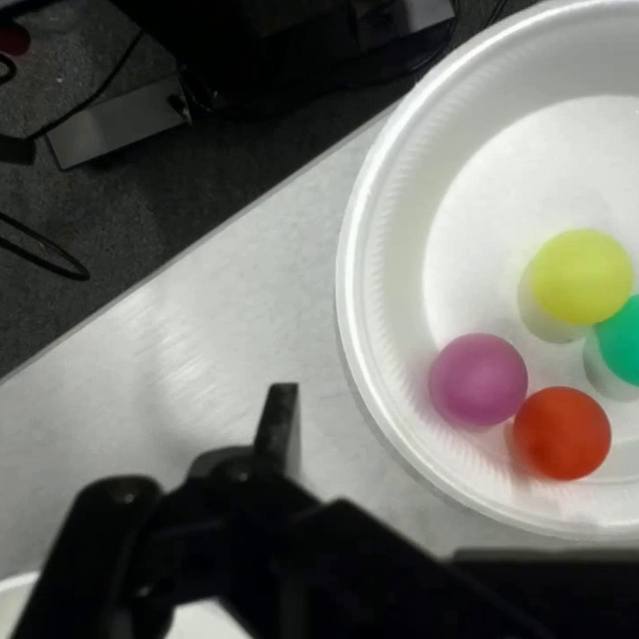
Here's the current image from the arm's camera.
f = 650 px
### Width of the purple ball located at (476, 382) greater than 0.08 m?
No.

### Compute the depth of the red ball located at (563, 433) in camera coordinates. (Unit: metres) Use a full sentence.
As far as I can tell, the red ball located at (563, 433) is 0.258 m from the camera.

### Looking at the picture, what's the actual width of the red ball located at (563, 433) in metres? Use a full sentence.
From the image, the width of the red ball located at (563, 433) is estimated at 0.038 m.

